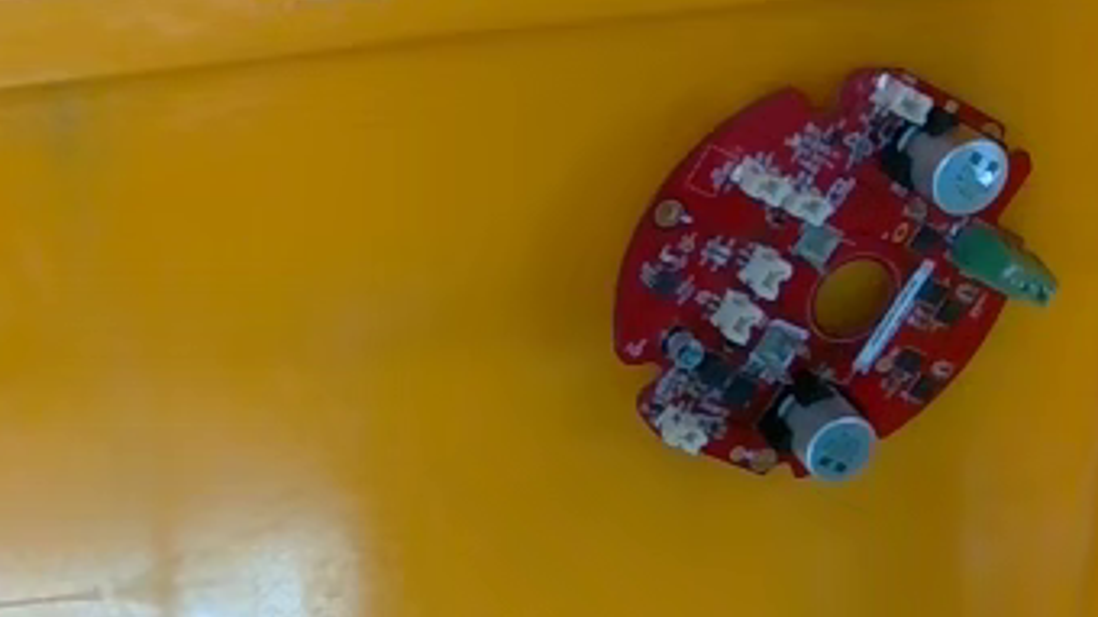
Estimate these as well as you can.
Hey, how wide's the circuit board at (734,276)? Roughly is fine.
That'd be about 92 millimetres.
